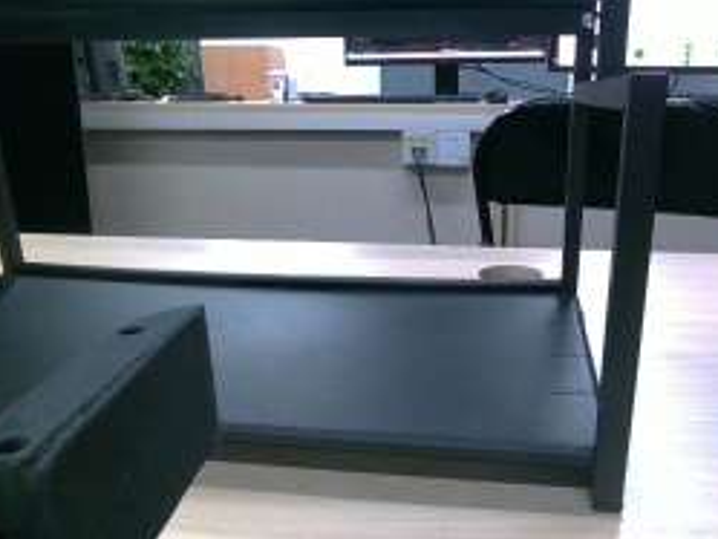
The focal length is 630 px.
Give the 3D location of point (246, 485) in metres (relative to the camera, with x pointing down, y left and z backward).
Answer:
(0.076, 0.039, -0.226)

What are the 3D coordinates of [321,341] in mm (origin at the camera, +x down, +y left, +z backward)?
(34, 17, -301)

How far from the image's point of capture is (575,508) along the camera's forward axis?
0.200m

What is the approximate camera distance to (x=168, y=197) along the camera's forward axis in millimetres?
1744

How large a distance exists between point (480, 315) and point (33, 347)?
0.213 metres

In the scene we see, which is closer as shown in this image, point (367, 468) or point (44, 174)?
point (367, 468)

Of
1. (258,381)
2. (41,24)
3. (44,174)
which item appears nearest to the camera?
(258,381)

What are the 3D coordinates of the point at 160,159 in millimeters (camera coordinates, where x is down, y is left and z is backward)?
(-283, 506, -1720)

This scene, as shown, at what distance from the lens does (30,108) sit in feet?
4.537

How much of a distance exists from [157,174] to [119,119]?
0.514 feet

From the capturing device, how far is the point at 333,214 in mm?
1684

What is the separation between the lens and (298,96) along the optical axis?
1.866 metres

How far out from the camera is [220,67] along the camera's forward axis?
167.01 inches

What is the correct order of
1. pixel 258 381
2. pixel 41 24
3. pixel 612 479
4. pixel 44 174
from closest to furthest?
1. pixel 612 479
2. pixel 258 381
3. pixel 41 24
4. pixel 44 174

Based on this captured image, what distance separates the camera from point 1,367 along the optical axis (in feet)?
0.957

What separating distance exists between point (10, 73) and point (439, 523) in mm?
1452

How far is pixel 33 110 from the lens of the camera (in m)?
1.386

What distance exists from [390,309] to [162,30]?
181 mm

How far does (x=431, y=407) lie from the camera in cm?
23.5

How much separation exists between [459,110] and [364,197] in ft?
1.075

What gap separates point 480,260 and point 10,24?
31.5 cm

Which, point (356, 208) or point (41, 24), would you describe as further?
point (356, 208)

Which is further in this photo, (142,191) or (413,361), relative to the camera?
(142,191)
